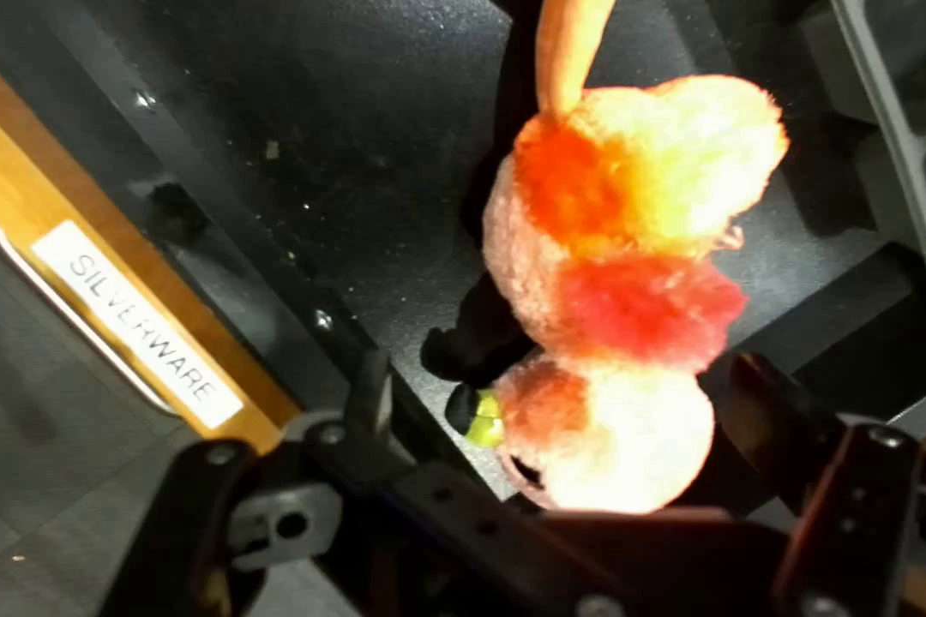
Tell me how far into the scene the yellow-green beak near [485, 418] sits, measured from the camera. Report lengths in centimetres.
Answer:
It's about 25.6 centimetres away.
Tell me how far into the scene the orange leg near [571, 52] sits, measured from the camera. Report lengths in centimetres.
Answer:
It's about 19.9 centimetres away.
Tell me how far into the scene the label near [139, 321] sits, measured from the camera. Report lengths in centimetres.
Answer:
It's about 17.9 centimetres away.
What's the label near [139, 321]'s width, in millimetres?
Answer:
13 millimetres wide.
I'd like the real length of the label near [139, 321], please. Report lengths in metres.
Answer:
About 0.071 metres, I think.
